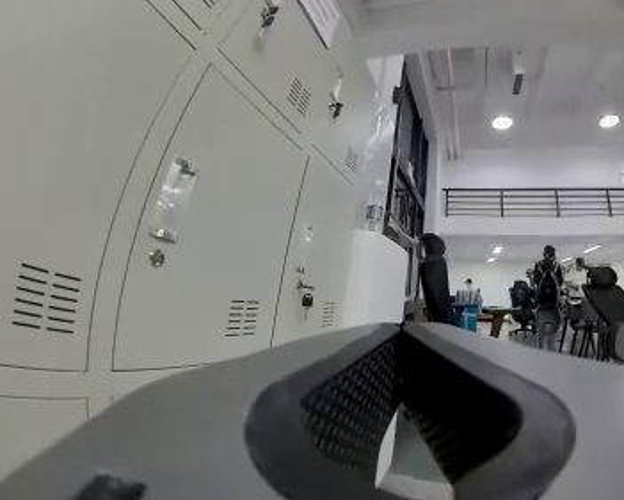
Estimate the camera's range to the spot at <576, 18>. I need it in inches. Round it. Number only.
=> 27
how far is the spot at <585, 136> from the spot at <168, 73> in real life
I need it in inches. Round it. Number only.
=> 294
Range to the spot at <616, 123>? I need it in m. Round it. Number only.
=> 2.88
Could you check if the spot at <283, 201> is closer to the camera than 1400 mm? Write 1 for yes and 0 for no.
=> 1
